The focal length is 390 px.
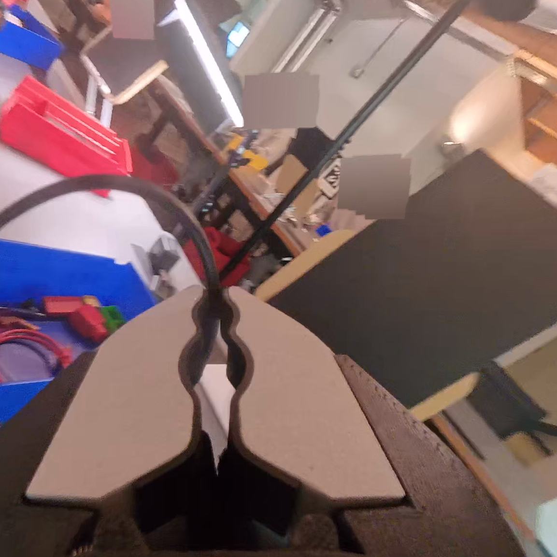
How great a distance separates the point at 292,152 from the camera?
2380mm

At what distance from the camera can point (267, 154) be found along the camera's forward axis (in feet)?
10.730

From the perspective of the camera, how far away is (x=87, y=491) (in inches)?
2.24

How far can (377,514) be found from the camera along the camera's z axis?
62 mm

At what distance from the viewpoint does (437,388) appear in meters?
0.597

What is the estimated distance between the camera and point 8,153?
0.808 meters

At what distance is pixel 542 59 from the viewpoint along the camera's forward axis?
183.56 inches

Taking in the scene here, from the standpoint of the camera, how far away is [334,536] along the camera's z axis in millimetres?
57

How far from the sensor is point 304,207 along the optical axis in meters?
2.346
